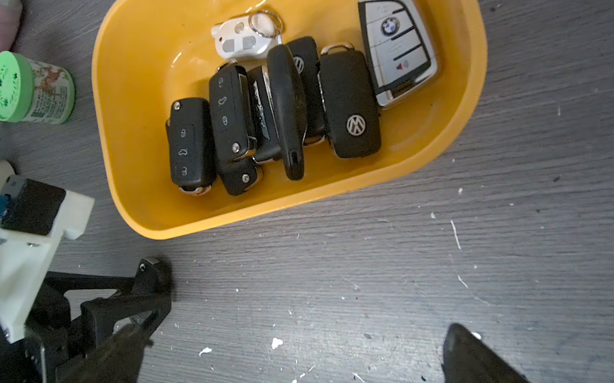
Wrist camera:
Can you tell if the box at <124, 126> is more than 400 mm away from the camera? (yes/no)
No.
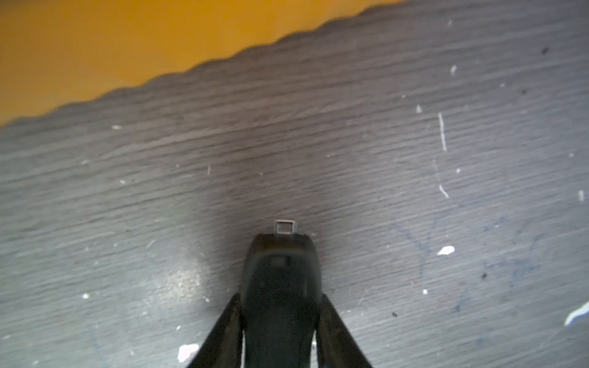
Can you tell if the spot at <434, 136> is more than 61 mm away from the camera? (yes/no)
Yes.
